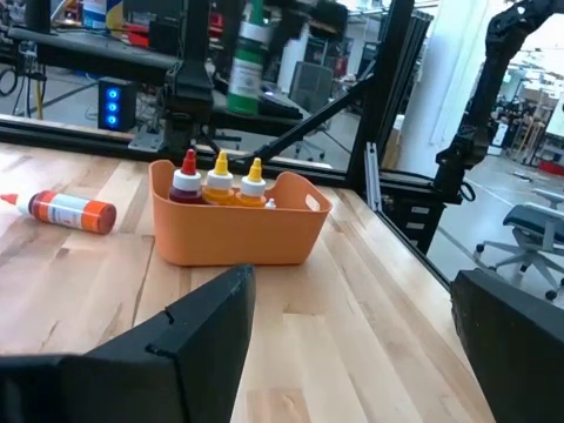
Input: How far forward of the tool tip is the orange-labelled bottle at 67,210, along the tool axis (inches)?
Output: 12.0 inches
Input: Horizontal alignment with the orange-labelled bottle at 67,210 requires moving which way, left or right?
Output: Left
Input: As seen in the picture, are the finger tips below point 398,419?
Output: No
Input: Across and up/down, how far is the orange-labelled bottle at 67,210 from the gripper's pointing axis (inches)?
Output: Left by 11.8 inches; down by 3.4 inches
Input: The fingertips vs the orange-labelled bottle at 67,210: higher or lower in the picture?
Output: Lower
